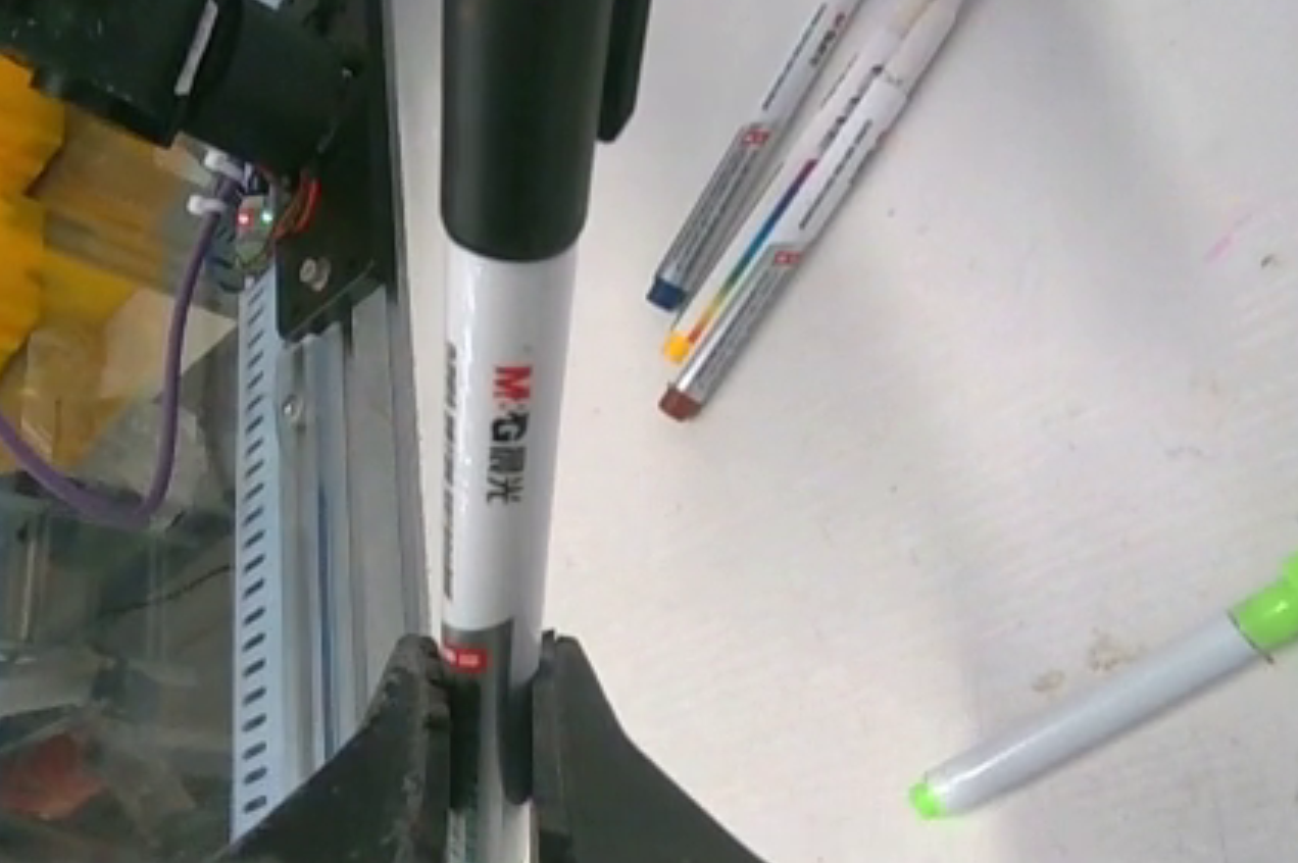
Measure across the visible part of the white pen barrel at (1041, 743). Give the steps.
Real size ≈ 6.8 cm
Edges: (928, 805), (1241, 637)
Size in the image = sqrt((1241 - 928)^2 + (805 - 637)^2) = 355 px
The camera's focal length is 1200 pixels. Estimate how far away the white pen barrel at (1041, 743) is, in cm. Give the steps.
Depth = focal length * real size / size in the image = 1200 * 6.8 / 355 = 23.0 cm
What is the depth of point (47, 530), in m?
0.70
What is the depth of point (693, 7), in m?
0.36
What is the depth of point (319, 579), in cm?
45.1
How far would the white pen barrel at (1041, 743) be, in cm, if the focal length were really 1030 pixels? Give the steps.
Depth = focal length * real size / size in the image = 1030 * 6.8 / 355 = 19.7 cm
